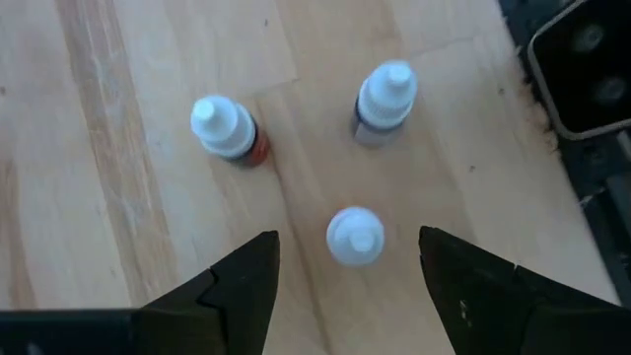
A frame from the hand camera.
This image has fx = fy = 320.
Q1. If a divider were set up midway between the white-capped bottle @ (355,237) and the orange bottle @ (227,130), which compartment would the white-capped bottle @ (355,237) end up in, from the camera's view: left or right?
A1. right

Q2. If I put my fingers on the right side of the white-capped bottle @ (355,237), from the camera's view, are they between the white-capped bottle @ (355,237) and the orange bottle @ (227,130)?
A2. no

